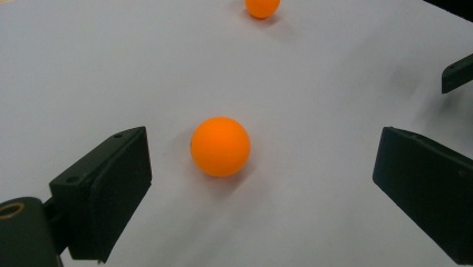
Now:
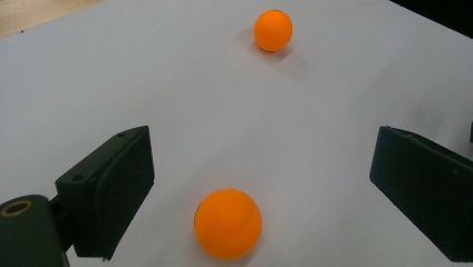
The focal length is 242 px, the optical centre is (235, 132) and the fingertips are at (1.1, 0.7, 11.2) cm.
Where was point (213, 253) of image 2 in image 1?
[208, 170]
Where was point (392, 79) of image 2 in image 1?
[373, 44]
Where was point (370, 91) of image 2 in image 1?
[352, 54]
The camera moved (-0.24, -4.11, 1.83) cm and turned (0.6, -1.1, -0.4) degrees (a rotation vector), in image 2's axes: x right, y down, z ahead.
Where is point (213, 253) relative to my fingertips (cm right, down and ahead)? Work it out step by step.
Match in image 1: (208, 170)
Lens distortion: small
Without the rotation = (208, 170) rotated by (-0.6, 1.1, 0.4) degrees = (212, 172)
Parallax in y = 172 - 253 = -81 px
Pixels from centre = 172 - 132 = 40 px
Depth = (focal length × move down - pixels from centre × move ahead) / parallax = (242 × (-4.11) - 40 × 1.83) / (-81) = (-994.62 - 73.2) / (-81) = -1067.82 / (-81) = 13.2 cm
Right of the camera = (x - centre x) × depth / focal length = (213 - 235) × 13.2 / 242 = -1.2 cm
Down from the camera = (y - centre y) × depth / focal length = (253 - 132) × 13.2 / 242 = 6.6 cm
Offset = (right, down, depth) - fingertips = (-1.2, 6.6, 13.2) - (1.1, 0.7, 11.2) = (-2.3, 5.9, 2.0) cm
Between the fingers? no
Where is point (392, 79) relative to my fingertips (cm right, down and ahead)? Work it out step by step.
Match in image 1: (373, 44)
Lens distortion: small
Without the rotation = (373, 44) rotated by (-0.6, 1.1, 0.4) degrees = (379, 47)
Parallax in y = 47 - 79 = -32 px
Pixels from centre = 47 - 132 = -85 px
Depth = (focal length × move down - pixels from centre × move ahead) / parallax = (242 × (-4.11) - (-85) × 1.83) / (-32) = (-994.62 - (-155.55)) / (-32) = -839.07 / (-32) = 26.2 cm
Right of the camera ≈ 17.1 cm
Down from the camera ≈ -5.9 cm
Offset = (right, down, depth) - fingertips = (17.1, -5.9, 26.2) - (1.1, 0.7, 11.2) = (16.0, -6.6, 15.0) cm
Between the fingers? no
